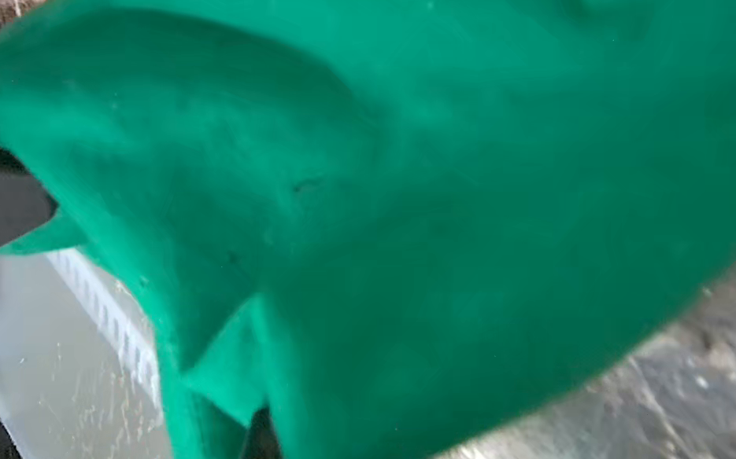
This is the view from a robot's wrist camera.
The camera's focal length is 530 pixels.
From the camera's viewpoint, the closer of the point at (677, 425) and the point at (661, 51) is the point at (661, 51).
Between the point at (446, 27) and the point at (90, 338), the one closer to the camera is the point at (446, 27).
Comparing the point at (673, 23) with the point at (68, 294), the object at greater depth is the point at (68, 294).
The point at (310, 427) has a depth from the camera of 3.3 in.
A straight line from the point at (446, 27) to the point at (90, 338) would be 12.3 in long.
